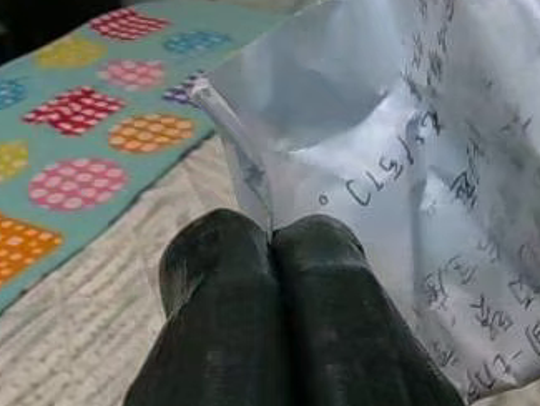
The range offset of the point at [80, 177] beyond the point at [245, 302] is 82.4 cm.
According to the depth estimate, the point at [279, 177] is 12.8 cm from the camera.
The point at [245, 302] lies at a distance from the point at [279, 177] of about 6.0 cm.
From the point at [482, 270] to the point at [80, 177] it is 83.2 cm.
